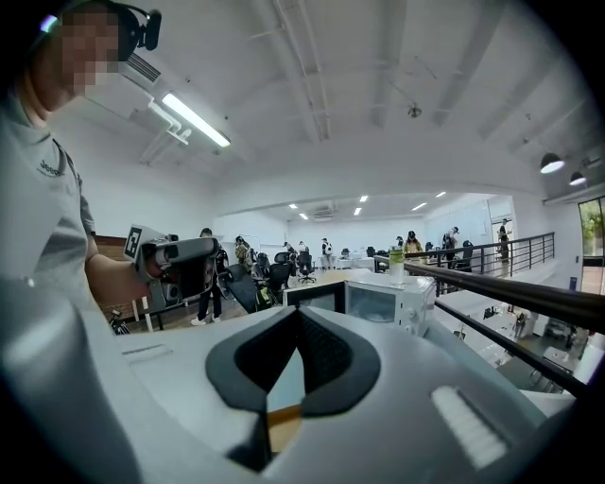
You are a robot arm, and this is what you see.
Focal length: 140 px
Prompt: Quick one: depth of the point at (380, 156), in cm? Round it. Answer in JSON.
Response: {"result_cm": 248}

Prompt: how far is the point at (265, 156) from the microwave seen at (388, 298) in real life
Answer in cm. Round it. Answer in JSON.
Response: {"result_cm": 360}

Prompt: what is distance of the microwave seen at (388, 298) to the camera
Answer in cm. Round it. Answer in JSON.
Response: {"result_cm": 63}

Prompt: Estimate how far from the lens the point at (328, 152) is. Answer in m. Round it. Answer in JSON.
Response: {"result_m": 2.75}

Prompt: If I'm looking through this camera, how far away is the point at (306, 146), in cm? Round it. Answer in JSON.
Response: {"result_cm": 287}

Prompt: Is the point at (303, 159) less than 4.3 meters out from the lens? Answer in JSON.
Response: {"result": true}

